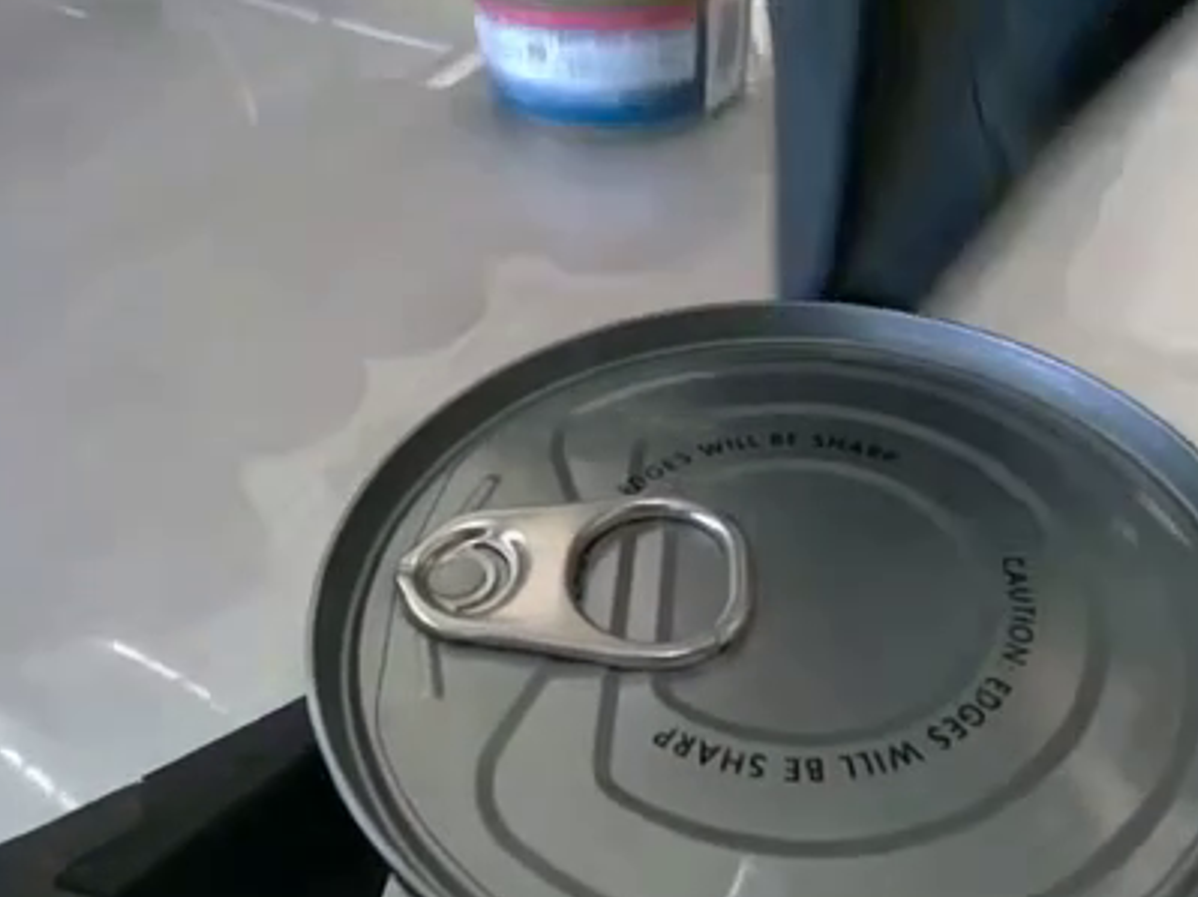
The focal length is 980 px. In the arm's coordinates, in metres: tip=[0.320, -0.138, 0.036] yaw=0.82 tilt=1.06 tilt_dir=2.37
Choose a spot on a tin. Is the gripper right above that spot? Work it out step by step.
Tin: at (815, 712)
Spot straight below the gripper: (789, 701)
Gap right in the picture: about 0.000 m
Gap up in the picture: about -0.014 m
Picture right, in the arm's axes = (cos(yaw), sin(yaw)) = (cos(0.82), sin(0.82)) = (0.682, 0.731)
Picture up, in the arm's axes = (-sin(yaw), cos(yaw)) = (-0.731, 0.682)
Move = gap right * picture right + gap up * picture up = 0.000 * (0.682, 0.731) + (-0.014) * (-0.731, 0.682) = (0.010, -0.010) m
New position = tip + move = (0.320, -0.138) + (0.010, -0.010) = (0.330, -0.148) m
Distance to move = sqrt(0.010^2 + (-0.010)^2) = 0.014 m
Lined up (within 0.02 m)? 0.014 < 0.02, so yes
